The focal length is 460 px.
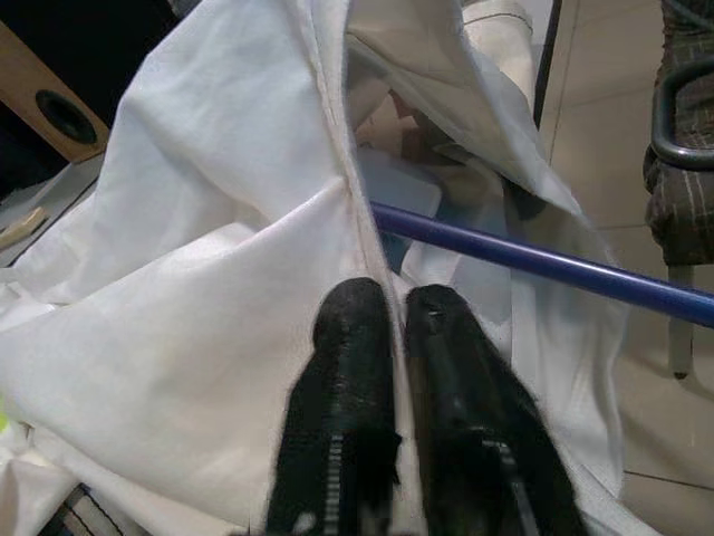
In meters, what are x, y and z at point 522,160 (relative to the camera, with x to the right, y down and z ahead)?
(0.052, -0.034, 0.140)

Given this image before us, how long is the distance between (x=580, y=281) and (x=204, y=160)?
0.109 meters

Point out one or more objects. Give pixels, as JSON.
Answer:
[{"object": "hanger", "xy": [536, 261]}]

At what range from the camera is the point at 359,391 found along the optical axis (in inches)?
2.56

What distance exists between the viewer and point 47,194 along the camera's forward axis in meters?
0.900

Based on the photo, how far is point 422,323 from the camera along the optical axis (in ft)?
0.264

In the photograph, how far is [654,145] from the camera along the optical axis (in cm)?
59.8

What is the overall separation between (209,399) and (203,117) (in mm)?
81

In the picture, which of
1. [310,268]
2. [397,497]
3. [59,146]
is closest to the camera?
[397,497]

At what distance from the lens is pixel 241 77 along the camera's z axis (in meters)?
0.131

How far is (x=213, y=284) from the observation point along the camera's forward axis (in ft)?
0.385

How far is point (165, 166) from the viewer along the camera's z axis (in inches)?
5.90

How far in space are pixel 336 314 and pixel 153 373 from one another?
0.067 meters

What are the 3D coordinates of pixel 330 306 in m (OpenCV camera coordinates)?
(-0.005, 0.007, 0.086)

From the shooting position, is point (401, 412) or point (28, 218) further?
point (28, 218)

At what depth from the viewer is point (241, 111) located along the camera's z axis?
0.129m

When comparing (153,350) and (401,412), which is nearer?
(401,412)

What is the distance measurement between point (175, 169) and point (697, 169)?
2.034 ft
